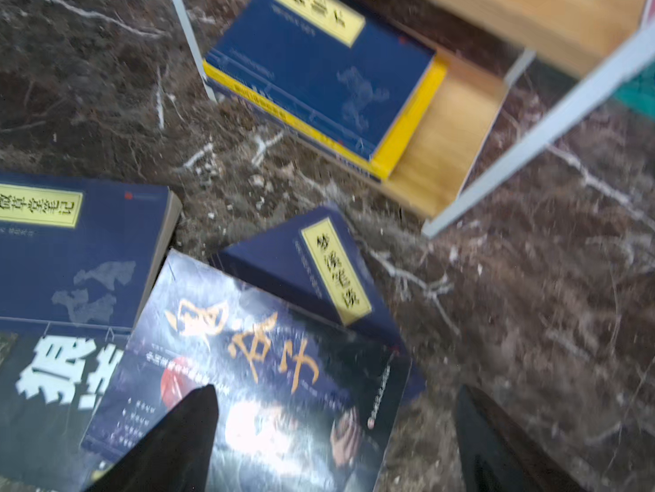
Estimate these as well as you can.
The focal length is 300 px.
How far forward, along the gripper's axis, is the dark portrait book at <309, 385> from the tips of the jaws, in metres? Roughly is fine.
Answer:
0.10 metres
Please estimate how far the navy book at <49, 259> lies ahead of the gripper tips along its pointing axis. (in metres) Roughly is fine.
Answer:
0.16 metres
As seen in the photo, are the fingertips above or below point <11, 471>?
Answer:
above
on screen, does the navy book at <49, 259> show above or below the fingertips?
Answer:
above
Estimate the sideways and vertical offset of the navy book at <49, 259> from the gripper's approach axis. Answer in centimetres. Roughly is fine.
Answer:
left by 24 centimetres, then down by 5 centimetres
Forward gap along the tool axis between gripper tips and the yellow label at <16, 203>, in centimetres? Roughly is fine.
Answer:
19 centimetres
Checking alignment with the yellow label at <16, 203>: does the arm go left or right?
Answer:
left
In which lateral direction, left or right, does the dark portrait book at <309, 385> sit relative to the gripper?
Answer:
left
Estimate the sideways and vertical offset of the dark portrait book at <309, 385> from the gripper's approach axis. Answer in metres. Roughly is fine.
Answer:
left by 0.02 metres, then down by 0.11 metres
